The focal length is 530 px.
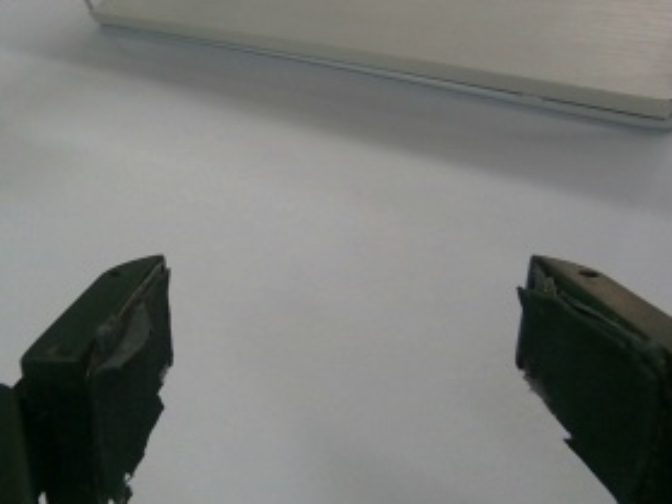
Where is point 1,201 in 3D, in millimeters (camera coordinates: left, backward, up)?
(200, -299, 30)

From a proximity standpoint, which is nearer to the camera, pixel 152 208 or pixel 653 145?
pixel 653 145

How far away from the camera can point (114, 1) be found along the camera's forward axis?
392 millimetres

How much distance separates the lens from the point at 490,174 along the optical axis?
0.784 feet

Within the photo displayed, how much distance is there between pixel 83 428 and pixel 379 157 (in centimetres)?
21.1

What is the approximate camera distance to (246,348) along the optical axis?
210 mm

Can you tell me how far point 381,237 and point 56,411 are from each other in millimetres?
176

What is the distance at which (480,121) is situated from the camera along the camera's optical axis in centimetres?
25.9

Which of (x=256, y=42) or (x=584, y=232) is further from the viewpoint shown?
(x=256, y=42)

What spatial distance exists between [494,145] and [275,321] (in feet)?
0.42

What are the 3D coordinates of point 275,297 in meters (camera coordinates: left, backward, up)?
(0.026, -0.222, -0.020)

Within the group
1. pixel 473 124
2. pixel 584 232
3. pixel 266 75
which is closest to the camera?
pixel 584 232

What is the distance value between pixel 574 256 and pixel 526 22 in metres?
0.13

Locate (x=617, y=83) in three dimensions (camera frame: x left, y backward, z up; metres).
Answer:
(-0.121, -0.234, 0.073)

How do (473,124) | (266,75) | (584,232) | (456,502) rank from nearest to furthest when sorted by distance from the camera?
1. (456,502)
2. (584,232)
3. (473,124)
4. (266,75)

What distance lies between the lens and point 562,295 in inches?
3.59

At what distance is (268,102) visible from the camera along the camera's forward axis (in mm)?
302

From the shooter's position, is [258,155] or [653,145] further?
[258,155]

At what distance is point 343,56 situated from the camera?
0.971 feet

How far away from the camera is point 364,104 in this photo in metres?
0.28

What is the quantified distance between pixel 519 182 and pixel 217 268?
0.14 metres

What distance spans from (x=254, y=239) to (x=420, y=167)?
0.09 meters

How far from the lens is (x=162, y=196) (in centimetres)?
27.4
